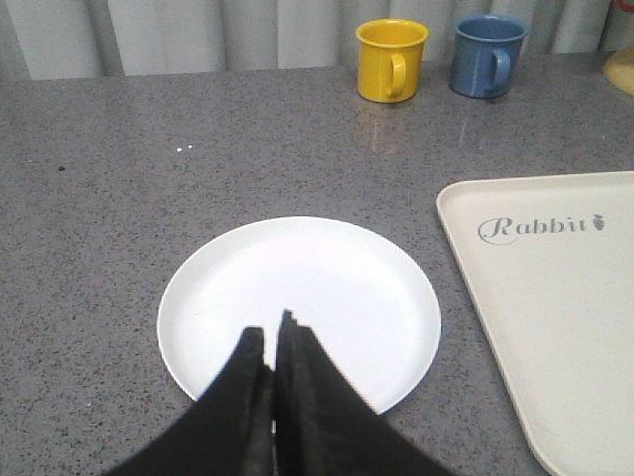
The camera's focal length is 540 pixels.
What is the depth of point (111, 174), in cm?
52.8
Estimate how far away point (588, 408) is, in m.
0.314
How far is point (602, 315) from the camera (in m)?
0.361
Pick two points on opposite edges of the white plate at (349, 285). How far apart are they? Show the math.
True span ≈ 18.6 cm
Opposite edges: (161, 301), (441, 321)
Apparent span = √((441 - 161)² + (321 - 301)²) = 281 px
